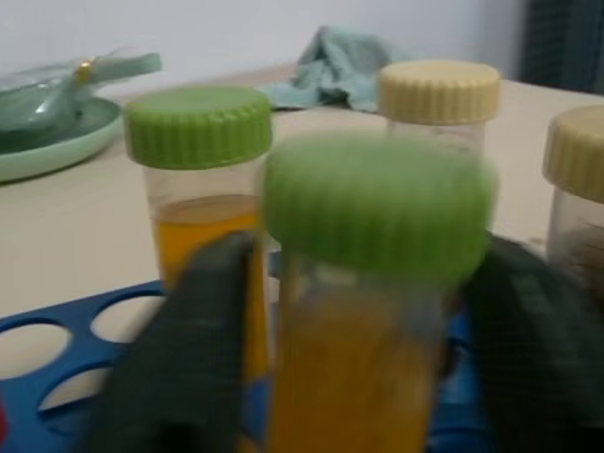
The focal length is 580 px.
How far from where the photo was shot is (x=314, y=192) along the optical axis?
7.5cm

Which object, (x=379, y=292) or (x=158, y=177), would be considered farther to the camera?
(x=158, y=177)

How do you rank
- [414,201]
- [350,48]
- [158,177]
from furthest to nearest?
[350,48] > [158,177] > [414,201]

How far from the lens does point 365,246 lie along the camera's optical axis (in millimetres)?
74

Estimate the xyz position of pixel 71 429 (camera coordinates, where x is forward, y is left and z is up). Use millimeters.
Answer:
(142, 57, -50)

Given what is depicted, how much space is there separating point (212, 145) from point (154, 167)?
0.046ft

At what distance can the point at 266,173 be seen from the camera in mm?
82

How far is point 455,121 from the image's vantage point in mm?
153

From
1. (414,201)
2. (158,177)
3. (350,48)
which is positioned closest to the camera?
(414,201)

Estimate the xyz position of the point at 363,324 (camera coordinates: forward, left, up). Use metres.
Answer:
(0.082, -0.009, -0.014)

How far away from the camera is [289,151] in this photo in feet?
0.270

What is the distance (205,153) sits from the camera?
0.401 ft

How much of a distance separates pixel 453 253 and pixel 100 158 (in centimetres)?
41.6

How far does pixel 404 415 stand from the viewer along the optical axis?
3.53 inches

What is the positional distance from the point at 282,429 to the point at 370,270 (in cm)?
3.5

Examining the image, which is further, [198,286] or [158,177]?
[158,177]

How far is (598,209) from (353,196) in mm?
61

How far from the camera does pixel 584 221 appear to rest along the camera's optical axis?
0.364ft

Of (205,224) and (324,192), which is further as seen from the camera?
(205,224)

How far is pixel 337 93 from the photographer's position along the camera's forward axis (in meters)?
0.603

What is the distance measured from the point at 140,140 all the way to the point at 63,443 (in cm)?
7.2

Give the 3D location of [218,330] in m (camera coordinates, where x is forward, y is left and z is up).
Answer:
(0.074, 0.011, -0.013)

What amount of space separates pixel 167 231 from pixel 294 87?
51.4 cm
